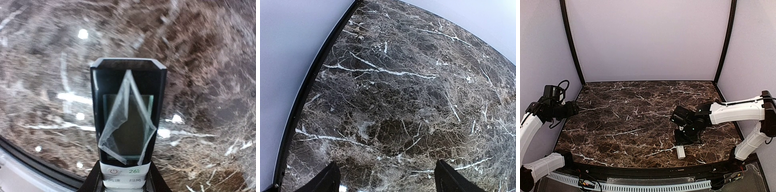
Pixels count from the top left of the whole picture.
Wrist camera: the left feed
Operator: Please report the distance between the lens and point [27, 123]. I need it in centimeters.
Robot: about 17.2cm
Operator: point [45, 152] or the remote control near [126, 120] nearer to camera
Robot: the remote control near [126, 120]
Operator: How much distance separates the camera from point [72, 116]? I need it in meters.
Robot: about 0.149m
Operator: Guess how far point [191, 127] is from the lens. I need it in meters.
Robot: about 0.126m
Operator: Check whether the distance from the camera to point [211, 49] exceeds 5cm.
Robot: yes
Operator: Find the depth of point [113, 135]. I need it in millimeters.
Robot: about 62mm
